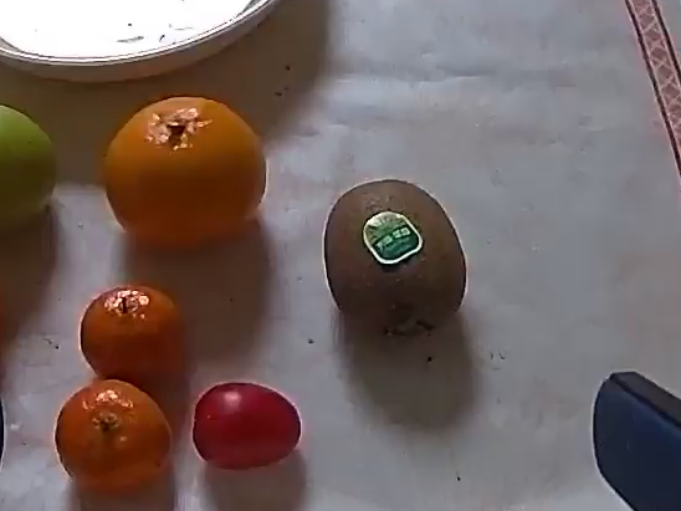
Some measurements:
teleop here, will the red tomato at (246,427) fit between the pads at 3 inches open? (yes/no)
yes
Along the viewing direction, how far away is the red tomato at (246,427)? Measure in inches.
11.9
